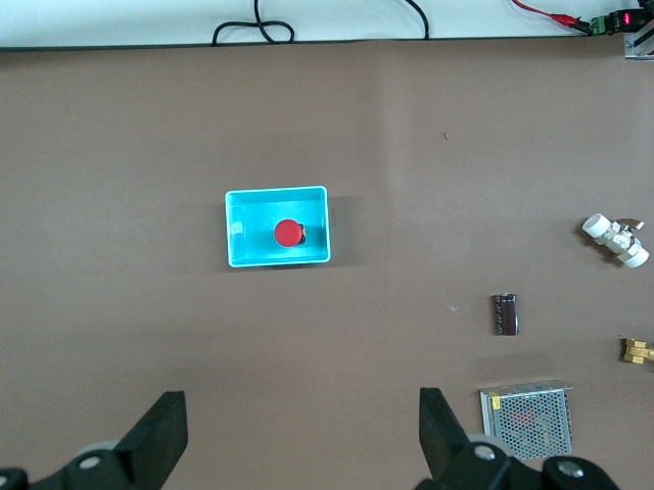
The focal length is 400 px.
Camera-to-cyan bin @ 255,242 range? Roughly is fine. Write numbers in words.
Twenty-five inches
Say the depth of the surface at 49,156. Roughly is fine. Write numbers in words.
Twenty-five inches
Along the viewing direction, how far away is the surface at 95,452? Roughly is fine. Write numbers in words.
Four inches
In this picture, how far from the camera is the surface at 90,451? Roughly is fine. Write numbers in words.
Four inches
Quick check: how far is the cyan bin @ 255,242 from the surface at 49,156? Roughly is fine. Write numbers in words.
Fourteen inches
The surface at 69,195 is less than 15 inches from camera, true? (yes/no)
No
